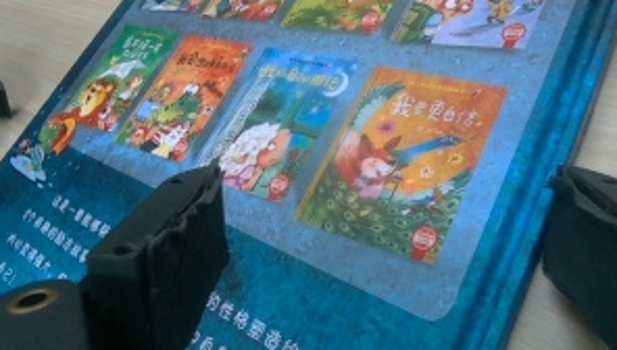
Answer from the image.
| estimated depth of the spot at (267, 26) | 183mm |
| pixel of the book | (319, 119) |
